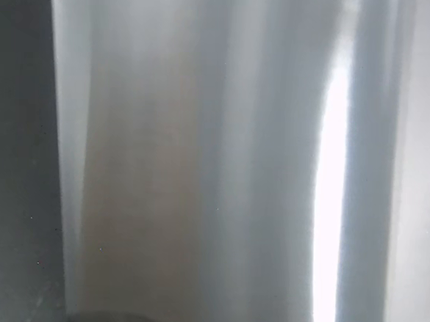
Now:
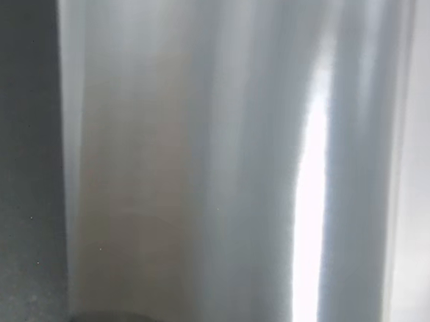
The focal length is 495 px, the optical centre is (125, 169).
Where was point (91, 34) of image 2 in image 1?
moved
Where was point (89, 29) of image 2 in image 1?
moved
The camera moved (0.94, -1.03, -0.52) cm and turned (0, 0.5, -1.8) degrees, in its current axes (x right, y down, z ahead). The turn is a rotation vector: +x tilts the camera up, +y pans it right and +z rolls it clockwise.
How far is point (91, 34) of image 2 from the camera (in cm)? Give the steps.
Same point in image 1: it moved, so can't triangulate
Depth by eye ≈ 8.3 cm
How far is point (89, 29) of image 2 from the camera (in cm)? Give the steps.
Same point in image 1: it moved, so can't triangulate
Depth by eye ≈ 8.3 cm
